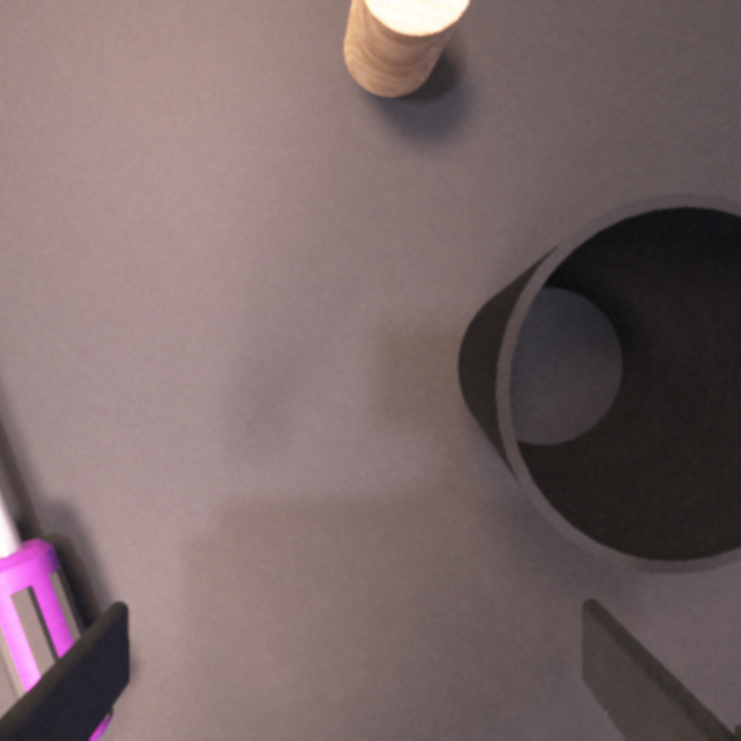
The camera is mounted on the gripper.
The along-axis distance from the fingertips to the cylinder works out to 25 mm.
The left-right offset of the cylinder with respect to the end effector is 12 mm right.
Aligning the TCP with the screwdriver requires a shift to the left.
